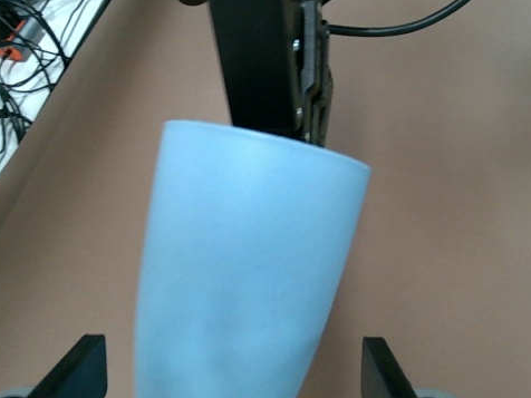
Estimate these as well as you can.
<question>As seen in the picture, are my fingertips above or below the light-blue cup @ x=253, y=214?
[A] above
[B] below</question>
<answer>B</answer>
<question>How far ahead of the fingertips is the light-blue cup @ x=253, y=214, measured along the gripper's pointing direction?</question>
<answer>16 millimetres.</answer>
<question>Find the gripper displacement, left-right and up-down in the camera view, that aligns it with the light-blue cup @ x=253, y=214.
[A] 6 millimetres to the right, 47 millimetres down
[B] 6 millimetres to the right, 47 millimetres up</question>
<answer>B</answer>
